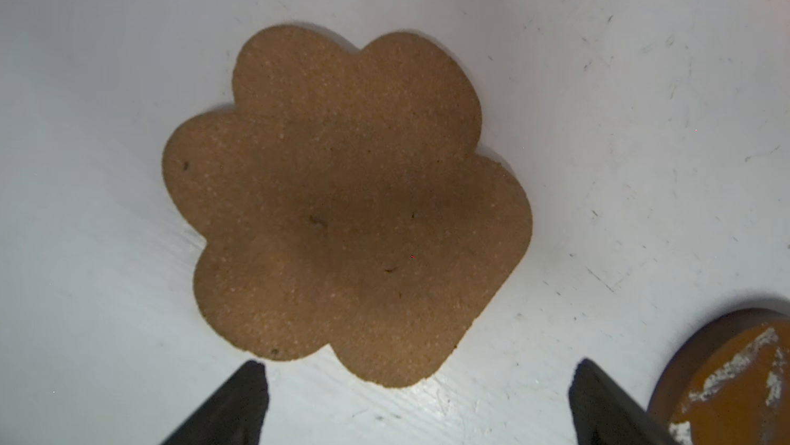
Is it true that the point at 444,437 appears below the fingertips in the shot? Yes.
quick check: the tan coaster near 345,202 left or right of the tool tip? Left.
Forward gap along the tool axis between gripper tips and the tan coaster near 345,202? 0.045 meters.
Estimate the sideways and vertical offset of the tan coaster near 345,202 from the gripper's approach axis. 0.023 meters to the left, 0.023 meters up.
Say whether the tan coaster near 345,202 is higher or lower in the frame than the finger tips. Higher.
